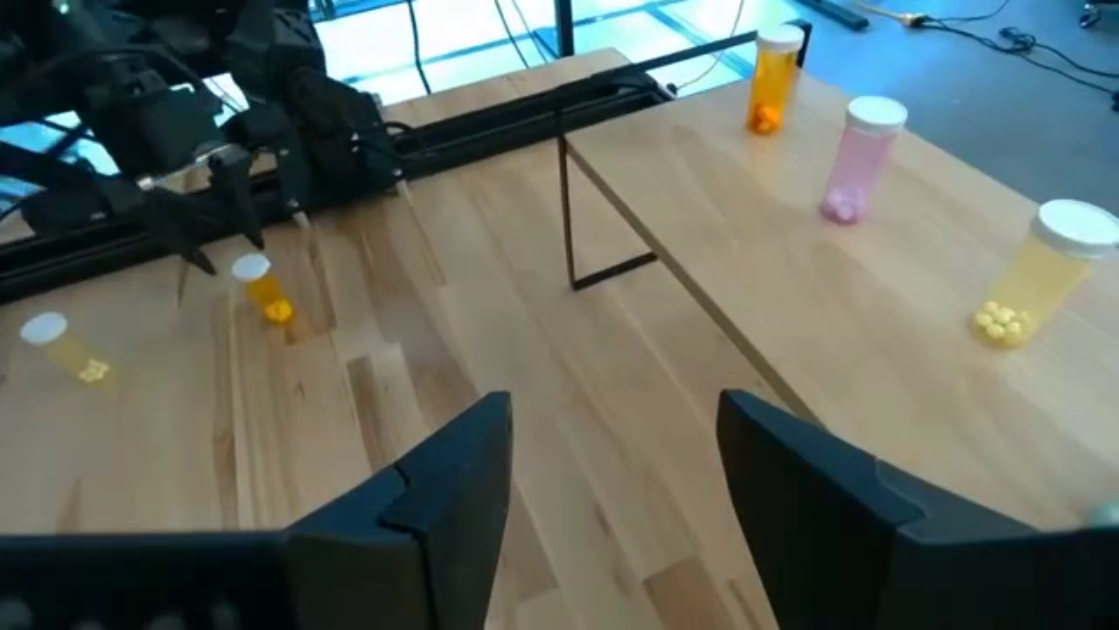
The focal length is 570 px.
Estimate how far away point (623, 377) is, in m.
0.427
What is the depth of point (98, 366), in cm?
45.6
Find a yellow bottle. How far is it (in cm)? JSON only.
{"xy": [1074, 228], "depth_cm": 20.5}
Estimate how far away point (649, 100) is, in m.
0.678
